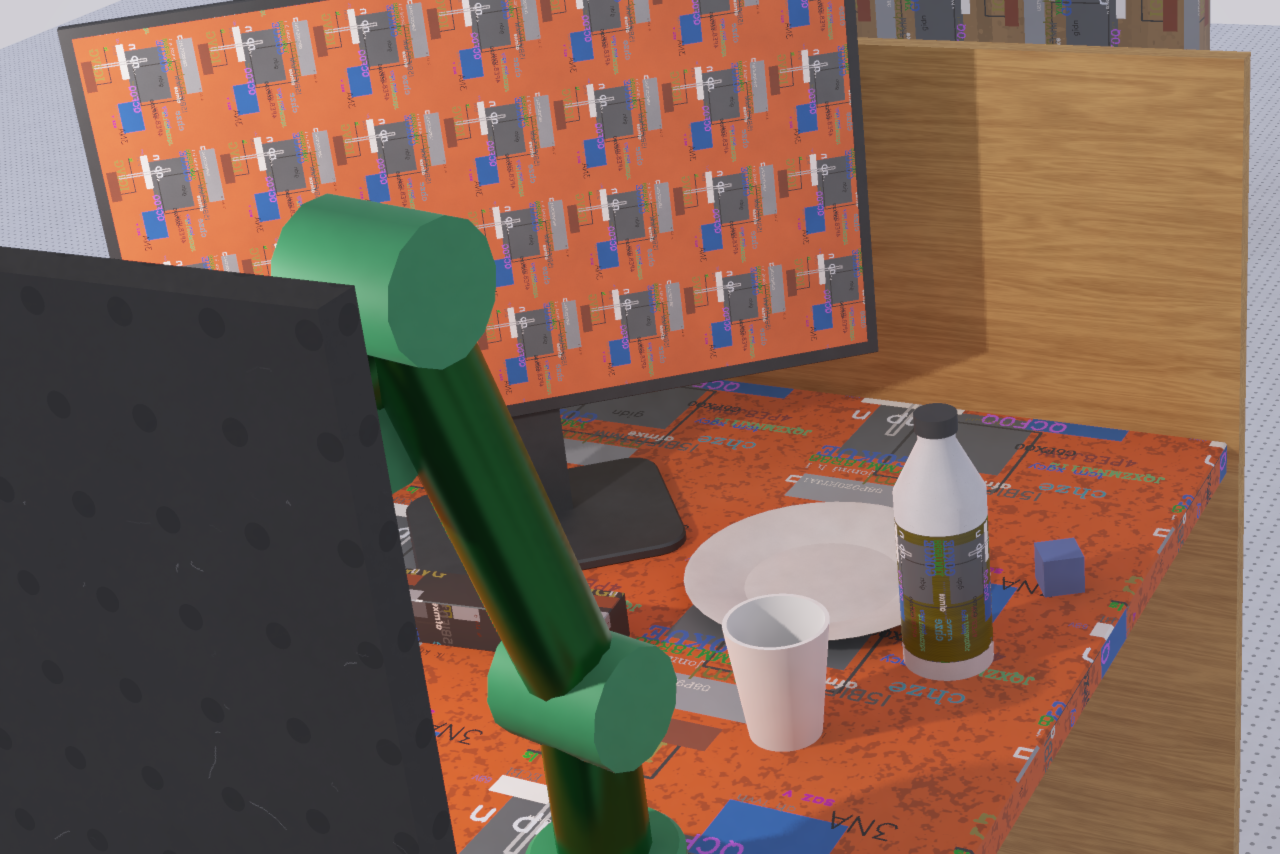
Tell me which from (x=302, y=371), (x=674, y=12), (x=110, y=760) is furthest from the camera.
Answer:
(x=674, y=12)

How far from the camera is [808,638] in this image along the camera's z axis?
1.455 meters

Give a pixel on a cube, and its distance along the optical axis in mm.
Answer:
(1059, 567), 1574 mm

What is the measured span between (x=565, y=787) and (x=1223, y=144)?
780 mm

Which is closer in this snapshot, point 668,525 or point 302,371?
point 302,371

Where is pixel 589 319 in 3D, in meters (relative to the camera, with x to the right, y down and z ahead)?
(-0.040, -0.086, 1.697)

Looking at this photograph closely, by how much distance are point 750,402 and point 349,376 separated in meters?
1.286

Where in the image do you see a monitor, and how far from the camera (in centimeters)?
(561, 147), 163.4 centimeters

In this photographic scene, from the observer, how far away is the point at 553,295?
5.520 feet

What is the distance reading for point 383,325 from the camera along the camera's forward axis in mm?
1018

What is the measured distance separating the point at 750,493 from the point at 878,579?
19.3 centimetres

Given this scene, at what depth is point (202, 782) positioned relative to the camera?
792 millimetres

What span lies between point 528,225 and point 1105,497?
0.513 metres

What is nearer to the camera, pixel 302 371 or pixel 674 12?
pixel 302 371

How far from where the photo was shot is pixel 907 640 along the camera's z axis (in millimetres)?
1505

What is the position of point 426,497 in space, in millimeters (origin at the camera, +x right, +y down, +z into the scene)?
(-184, 61, 1824)

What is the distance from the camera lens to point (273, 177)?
1.602 metres

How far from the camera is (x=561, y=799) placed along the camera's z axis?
126.6 cm

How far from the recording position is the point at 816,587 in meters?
1.626
